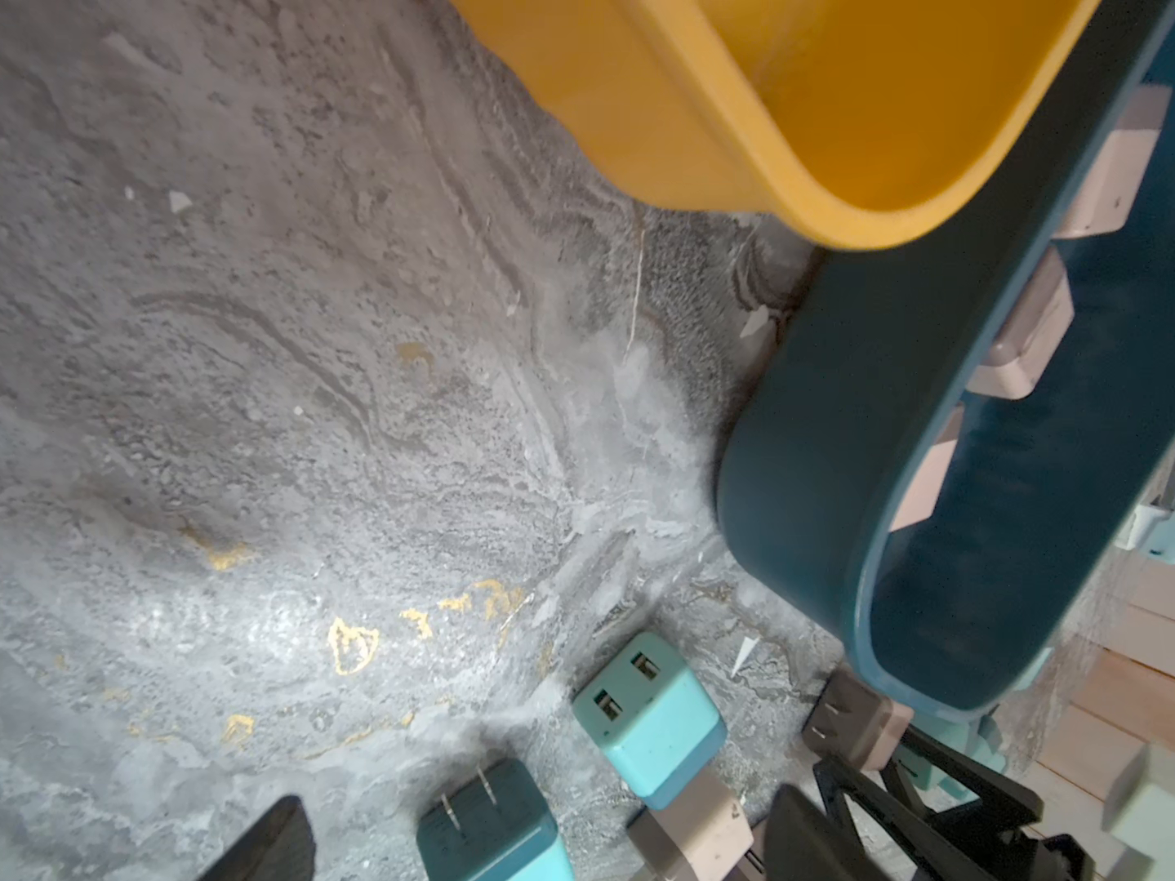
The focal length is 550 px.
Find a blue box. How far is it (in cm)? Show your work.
Position in the image: (647, 712)
Opposite edges: (609, 663), (697, 774)
Apparent size = sqrt((697 - 609)**2 + (774 - 663)**2) = 142 px
Physical size ~ 5.0 cm
Depth = focal length * physical size / apparent size = 550 * 5.0 / 142 = 19.4 cm
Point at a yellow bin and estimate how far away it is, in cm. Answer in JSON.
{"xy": [832, 113], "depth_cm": 13.4}
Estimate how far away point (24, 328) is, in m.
0.098
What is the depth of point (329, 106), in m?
0.109
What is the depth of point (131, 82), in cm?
9.5
